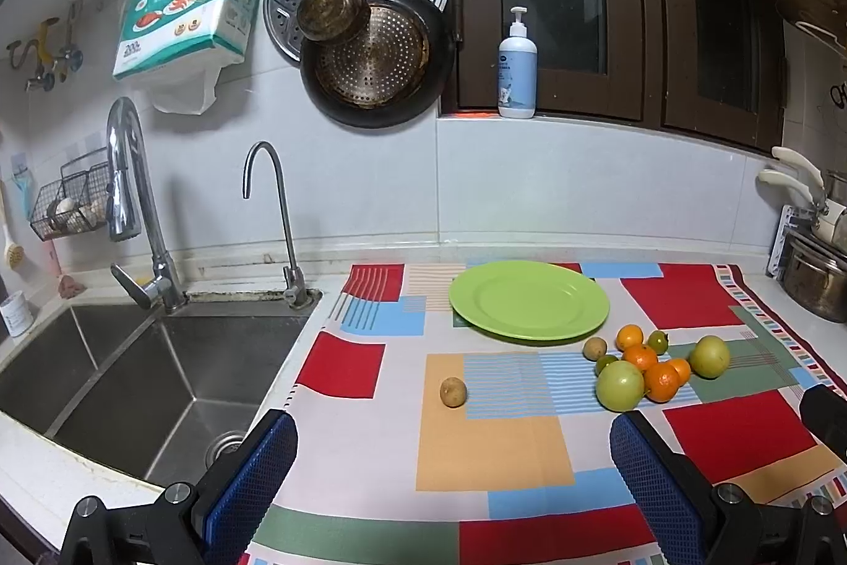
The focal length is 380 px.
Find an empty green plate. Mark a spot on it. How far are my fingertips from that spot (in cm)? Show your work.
Where the fingertips would meet: pixel (452, 403), depth ~ 13.1 cm
Empty green plate: pixel (528, 301), depth ~ 51.8 cm
Ahead = object depth - fingertip depth = 51.8 - 13.1 = 38.7 cm
Right of the fingertips ~ 10.3 cm
Down from the fingertips ~ -3.9 cm
Straight-line distance = sqrt(ahead**2 + right**2 + down**2) = sqrt(38.7**2 + 10.3**2 + (-3.9)**2) = 40.2 cm
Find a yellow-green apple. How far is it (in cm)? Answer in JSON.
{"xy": [709, 357], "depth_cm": 35.1}
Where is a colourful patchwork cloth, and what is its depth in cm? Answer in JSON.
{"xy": [489, 460], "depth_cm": 29.4}
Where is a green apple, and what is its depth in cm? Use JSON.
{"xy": [619, 386], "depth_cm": 32.3}
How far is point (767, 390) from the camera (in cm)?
33.4
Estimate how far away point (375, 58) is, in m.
0.434
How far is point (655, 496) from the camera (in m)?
0.076
